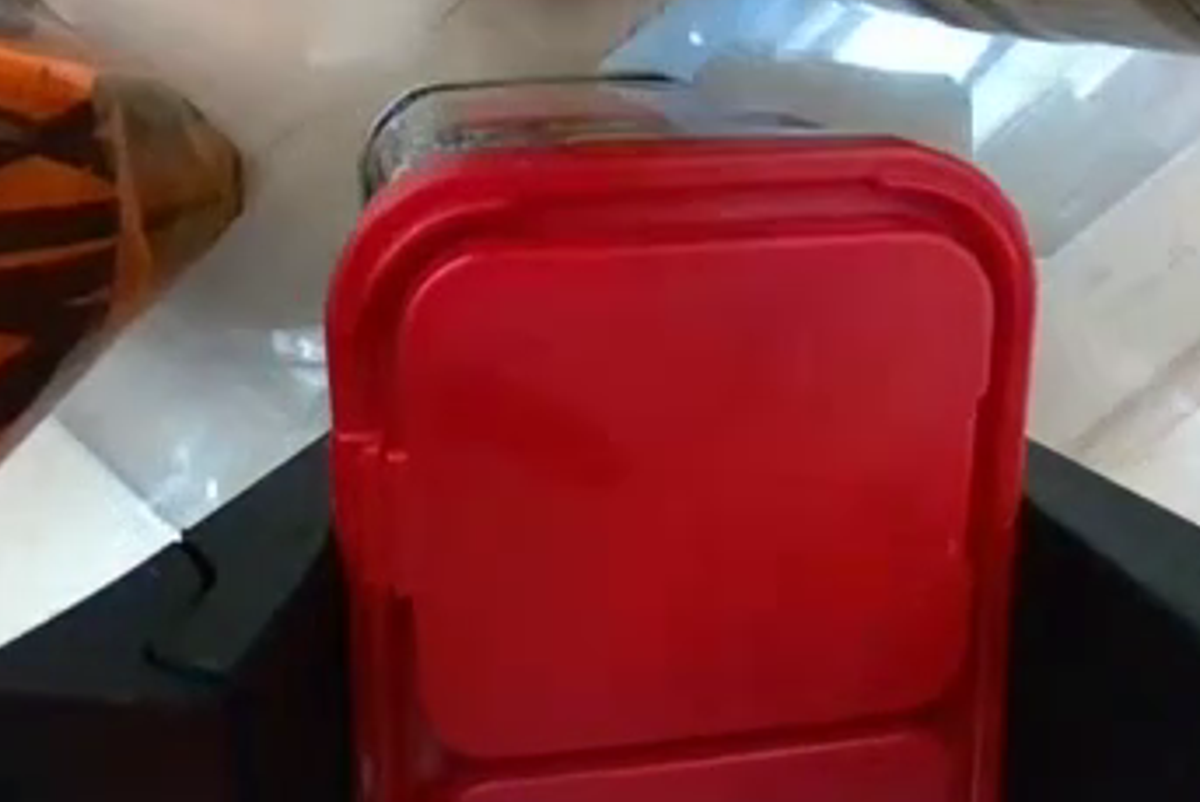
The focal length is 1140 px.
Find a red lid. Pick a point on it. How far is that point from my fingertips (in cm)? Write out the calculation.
Where the fingertips would meet: at (667, 440), depth ~ 11.0 cm
Red lid: at (680, 334), depth ~ 6.9 cm
Ahead = object depth - fingertip depth = 6.9 - 11.0 = -4.1 cm
Right of the fingertips ~ -0.3 cm
Down from the fingertips ~ -1.3 cm
Total distance = sqrt(ahead**2 + right**2 + down**2) = sqrt((-4.1)**2 + (-0.3)**2 + (-1.3)**2) = 4.3 cm
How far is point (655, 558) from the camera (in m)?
0.07
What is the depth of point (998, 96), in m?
0.15
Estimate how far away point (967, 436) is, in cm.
7.3
